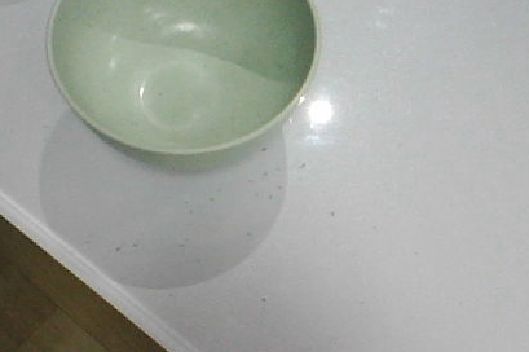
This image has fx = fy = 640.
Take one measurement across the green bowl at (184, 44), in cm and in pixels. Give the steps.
Real size ≈ 12.7 cm
Edge pixels: (49, 49), (316, 49)
Size in pixels = 316 − 49 = 267 px
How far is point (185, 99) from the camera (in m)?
0.363
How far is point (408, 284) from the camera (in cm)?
33.2
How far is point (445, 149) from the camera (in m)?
0.360
